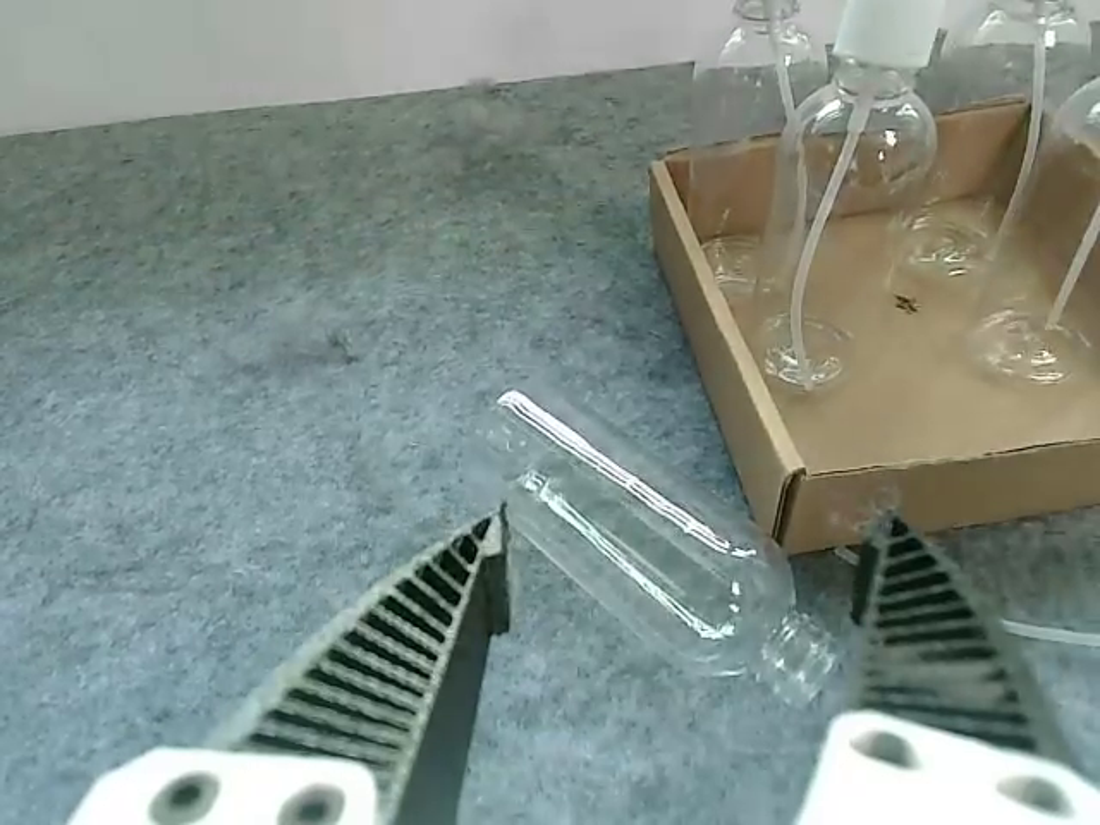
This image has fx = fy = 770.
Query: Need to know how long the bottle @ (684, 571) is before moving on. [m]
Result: 0.122 meters
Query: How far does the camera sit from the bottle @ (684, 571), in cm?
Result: 22.5 centimeters
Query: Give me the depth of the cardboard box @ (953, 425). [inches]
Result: 9.8 inches
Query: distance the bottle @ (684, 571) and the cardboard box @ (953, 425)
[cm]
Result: 10.2 centimeters
